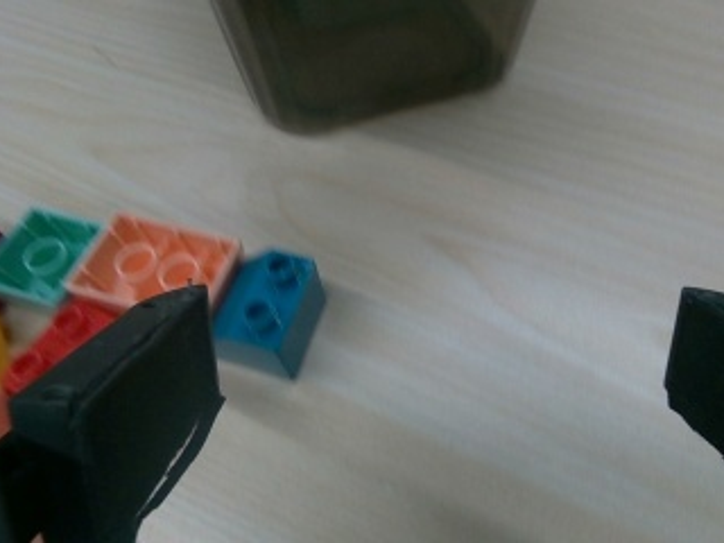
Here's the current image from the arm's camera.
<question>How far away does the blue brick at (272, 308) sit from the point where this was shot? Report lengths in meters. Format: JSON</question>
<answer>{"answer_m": 0.146}</answer>
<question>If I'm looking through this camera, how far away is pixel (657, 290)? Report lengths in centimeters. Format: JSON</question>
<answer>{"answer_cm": 17.3}</answer>
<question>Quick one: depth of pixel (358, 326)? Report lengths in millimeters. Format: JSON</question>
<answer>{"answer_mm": 175}</answer>
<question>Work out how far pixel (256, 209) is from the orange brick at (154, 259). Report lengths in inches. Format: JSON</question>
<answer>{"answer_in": 1.9}</answer>
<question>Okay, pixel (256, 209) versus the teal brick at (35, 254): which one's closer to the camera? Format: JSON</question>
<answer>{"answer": "teal brick at (35, 254)"}</answer>
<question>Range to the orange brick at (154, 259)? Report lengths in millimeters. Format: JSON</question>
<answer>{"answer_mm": 170}</answer>
